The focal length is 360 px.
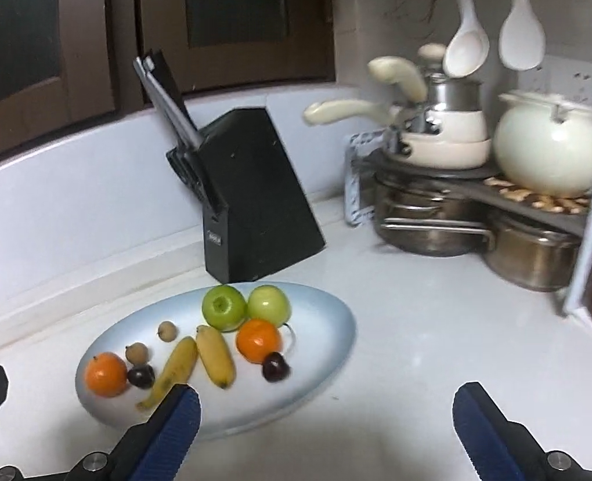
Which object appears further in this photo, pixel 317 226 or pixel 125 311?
pixel 317 226

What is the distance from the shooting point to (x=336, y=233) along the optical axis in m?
0.627

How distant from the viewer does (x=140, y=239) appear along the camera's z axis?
50.7cm

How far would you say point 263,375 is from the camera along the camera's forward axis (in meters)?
0.322

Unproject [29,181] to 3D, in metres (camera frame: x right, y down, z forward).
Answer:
(-0.368, -0.094, 0.388)

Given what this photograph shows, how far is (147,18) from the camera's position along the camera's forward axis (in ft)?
1.468

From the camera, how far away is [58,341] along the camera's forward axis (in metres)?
0.412

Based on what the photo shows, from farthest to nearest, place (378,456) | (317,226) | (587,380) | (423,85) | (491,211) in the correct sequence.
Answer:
(317,226) > (491,211) > (423,85) > (587,380) > (378,456)

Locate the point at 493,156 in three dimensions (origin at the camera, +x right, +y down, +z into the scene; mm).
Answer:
(304, -140, 490)

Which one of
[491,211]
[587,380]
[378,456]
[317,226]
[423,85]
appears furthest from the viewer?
[317,226]

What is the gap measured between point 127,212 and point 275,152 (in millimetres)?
231

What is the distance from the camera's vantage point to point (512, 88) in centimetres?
48.8

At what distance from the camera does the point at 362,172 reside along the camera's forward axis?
0.587m

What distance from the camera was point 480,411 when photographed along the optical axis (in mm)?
78

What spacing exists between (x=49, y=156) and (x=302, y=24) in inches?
18.84

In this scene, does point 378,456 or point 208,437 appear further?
point 208,437

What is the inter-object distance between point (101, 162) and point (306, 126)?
0.332m

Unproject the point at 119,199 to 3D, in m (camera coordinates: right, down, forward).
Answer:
(-0.254, -0.065, 0.472)

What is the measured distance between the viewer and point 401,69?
0.352 metres

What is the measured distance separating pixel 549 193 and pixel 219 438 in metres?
0.466

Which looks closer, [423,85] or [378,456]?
[378,456]

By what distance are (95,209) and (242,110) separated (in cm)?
24.6

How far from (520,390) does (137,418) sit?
371 mm
